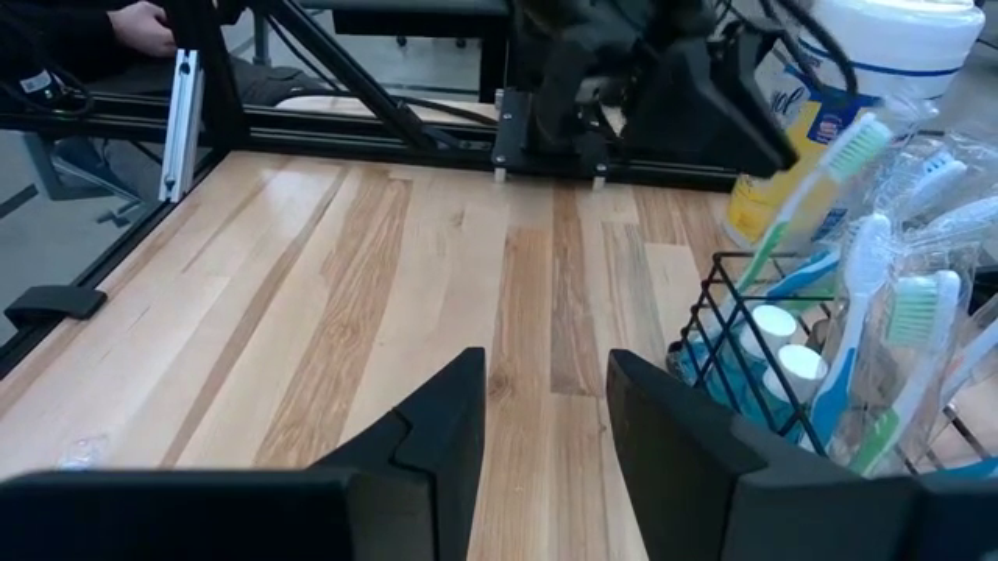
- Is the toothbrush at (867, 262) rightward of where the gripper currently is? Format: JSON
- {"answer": true}
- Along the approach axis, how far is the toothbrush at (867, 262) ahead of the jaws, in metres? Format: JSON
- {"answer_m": 0.087}
